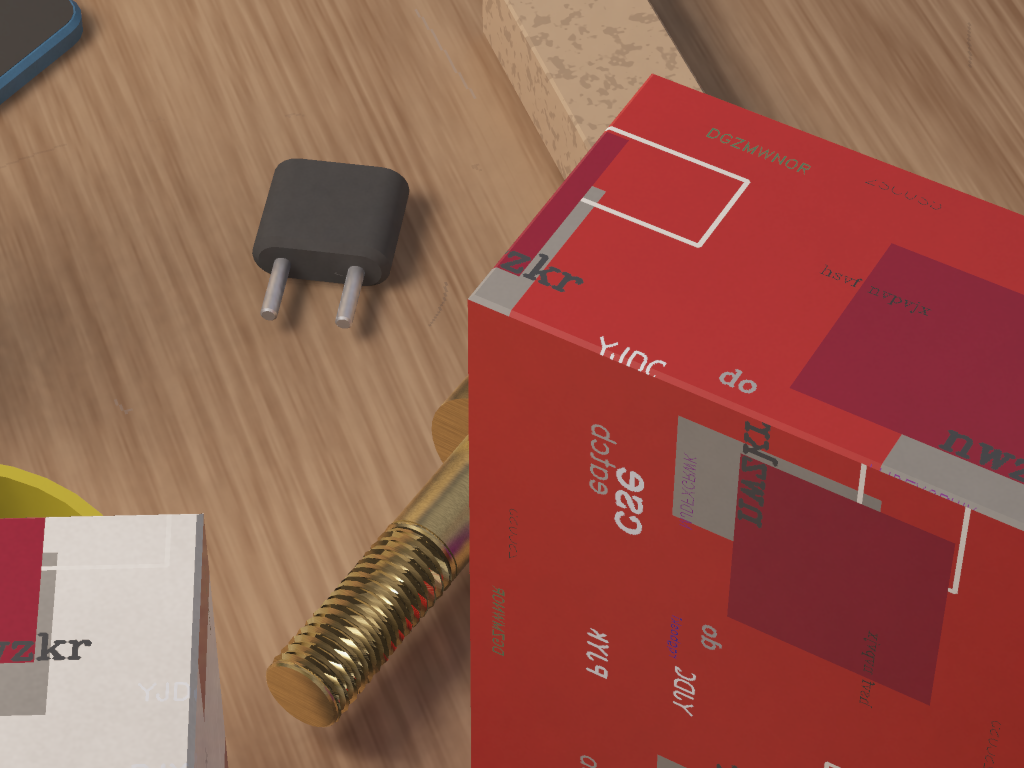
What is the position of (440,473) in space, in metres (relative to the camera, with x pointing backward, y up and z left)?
(-0.774, -0.021, 0.017)

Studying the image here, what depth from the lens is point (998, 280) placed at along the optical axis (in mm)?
552

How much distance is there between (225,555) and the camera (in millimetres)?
792

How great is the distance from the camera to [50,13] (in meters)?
0.912

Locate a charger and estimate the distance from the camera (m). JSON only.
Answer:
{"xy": [329, 229], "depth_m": 0.846}

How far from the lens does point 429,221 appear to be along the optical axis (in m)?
0.869

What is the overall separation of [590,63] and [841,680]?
1.101 ft

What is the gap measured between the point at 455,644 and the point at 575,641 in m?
0.178

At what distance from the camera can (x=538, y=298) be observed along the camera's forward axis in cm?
54.9

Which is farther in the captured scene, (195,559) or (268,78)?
(268,78)

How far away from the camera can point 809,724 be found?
57.9cm

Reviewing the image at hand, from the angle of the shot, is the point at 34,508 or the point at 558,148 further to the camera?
the point at 558,148

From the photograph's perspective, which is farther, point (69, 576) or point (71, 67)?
point (71, 67)

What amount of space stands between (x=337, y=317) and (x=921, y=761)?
0.979ft

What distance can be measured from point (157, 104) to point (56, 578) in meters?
0.510

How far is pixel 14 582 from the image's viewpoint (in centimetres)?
40.0

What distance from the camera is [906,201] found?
565mm

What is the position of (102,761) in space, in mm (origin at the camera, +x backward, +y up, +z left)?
(-382, -43, 47)
